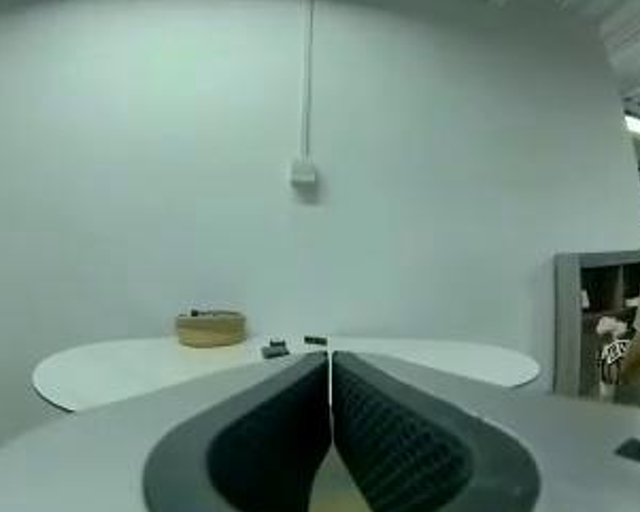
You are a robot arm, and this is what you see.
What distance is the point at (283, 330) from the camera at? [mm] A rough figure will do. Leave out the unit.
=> 1147
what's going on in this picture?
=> a gripper with dark textured fingers is pointing toward a white table with a woven basket and a couple of small dark objects on it, in front of a plain pale wall.
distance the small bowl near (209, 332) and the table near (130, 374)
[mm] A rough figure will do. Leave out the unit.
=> 321
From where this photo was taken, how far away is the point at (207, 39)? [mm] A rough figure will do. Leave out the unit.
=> 1132
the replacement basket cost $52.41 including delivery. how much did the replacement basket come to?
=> it came to $52.41.
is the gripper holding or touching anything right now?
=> no, it doesn't look like it's holding anything.
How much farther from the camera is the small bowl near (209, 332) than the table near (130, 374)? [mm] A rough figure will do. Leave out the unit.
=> 307
